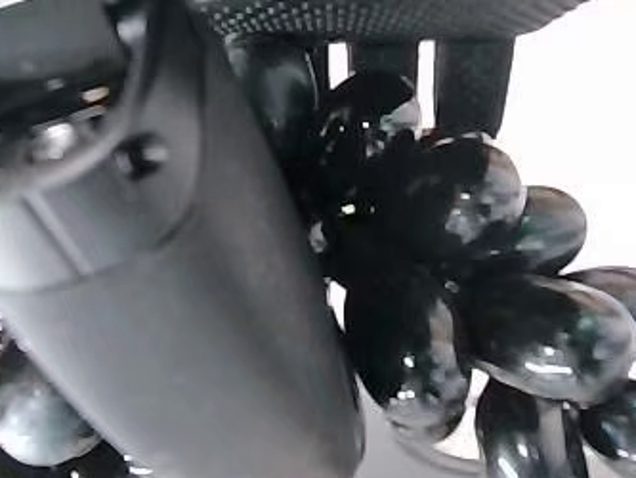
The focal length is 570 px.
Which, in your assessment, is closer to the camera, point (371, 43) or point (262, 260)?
point (262, 260)

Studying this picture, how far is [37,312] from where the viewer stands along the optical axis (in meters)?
0.06

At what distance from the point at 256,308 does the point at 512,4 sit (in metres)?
0.05

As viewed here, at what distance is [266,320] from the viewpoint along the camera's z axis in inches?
2.88

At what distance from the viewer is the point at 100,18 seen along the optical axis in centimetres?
5.4

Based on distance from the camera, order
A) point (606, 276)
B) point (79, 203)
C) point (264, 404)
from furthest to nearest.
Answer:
point (606, 276), point (264, 404), point (79, 203)

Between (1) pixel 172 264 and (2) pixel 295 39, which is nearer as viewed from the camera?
(1) pixel 172 264

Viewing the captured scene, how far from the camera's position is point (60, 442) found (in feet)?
0.28

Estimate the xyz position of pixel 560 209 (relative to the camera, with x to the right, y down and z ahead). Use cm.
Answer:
(4.2, -0.6, 10.1)

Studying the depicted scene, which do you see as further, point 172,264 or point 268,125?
point 268,125

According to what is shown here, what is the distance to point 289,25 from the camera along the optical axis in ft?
0.26

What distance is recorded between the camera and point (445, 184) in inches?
3.65

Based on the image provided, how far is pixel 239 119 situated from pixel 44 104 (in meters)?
0.02

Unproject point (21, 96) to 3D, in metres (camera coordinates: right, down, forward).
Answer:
(-0.031, -0.015, 0.059)

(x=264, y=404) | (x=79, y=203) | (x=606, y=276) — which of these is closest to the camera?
(x=79, y=203)

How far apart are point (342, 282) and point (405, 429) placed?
0.086 feet

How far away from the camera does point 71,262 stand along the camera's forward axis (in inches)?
2.24

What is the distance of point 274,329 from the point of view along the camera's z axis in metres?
0.07

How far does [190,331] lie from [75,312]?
1.3 centimetres

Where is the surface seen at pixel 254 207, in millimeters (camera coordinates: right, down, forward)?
(-8, -4, 67)

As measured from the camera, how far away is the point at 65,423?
3.37 inches
